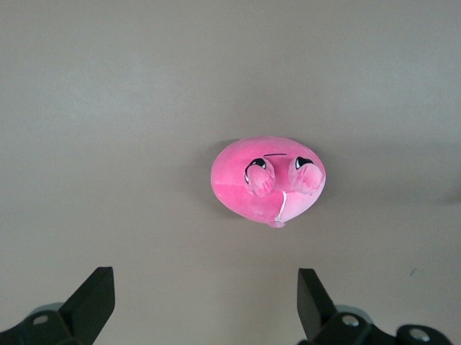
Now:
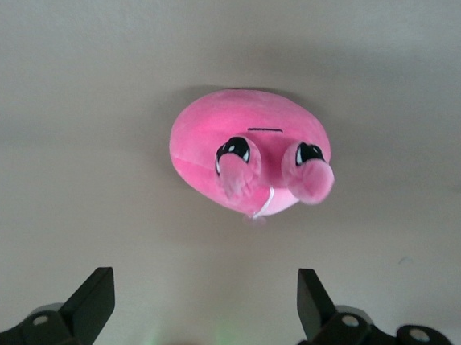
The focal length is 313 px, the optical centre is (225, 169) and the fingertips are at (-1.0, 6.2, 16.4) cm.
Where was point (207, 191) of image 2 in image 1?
[241, 206]
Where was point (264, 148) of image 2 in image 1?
[275, 165]
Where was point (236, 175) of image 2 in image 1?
[258, 175]
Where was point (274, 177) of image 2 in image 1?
[285, 184]
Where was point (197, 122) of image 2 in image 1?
[230, 156]
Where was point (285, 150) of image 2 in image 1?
[289, 164]
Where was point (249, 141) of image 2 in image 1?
[264, 159]
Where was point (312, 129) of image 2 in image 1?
[307, 153]
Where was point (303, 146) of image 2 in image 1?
[300, 158]
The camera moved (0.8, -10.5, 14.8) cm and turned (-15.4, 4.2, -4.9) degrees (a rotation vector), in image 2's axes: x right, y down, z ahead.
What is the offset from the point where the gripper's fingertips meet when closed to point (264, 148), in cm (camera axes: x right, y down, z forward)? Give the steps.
Match in image 1: (275, 165)
Lens distortion: small
With the camera's turn undone = (275, 165) rotated by (15.4, -4.2, 4.9) degrees = (257, 83)
Shift in y = 83 - 148 = -65 px
Pixels from centre = 83 - 169 = -86 px
Depth = (focal length * move down - pixels from centre * move ahead) / shift = (313 * (-10.5) - (-86) * 14.8) / (-65) = (-3286.5 - (-1272.8)) / (-65) = -2013.7 / (-65) = 31.0 cm
Right of the camera = (x - centre x) * depth / focal length = (264 - 225) * 31.0 / 313 = 3.9 cm
Down from the camera = (y - centre y) * depth / focal length = (148 - 169) * 31.0 / 313 = -2.1 cm
From the fingertips = (right, down, depth) - fingertips = (3.9, -2.1, 31.0) - (-1.0, 6.2, 16.4) = (4.9, -8.3, 14.6) cm
If I closed now, would that point be between the fingertips? no
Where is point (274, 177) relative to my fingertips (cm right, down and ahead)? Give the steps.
Match in image 1: (285, 184)
Lens distortion: small
With the camera's turn undone = (285, 184) rotated by (15.4, -4.2, 4.9) degrees = (265, 103)
Shift in y = 103 - 177 = -74 px
Pixels from centre = 103 - 169 = -66 px
Depth = (focal length * move down - pixels from centre * move ahead) / shift = (313 * (-10.5) - (-66) * 14.8) / (-74) = (-3286.5 - (-976.8)) / (-74) = -2309.7 / (-74) = 31.2 cm
Right of the camera = (x - centre x) * depth / focal length = (274 - 225) * 31.2 / 313 = 4.9 cm
Down from the camera = (y - centre y) * depth / focal length = (177 - 169) * 31.2 / 313 = 0.8 cm
From the fingertips = (right, down, depth) - fingertips = (4.9, 0.8, 31.2) - (-1.0, 6.2, 16.4) = (5.9, -5.4, 14.8) cm
If I closed now, would that point be between the fingertips? no
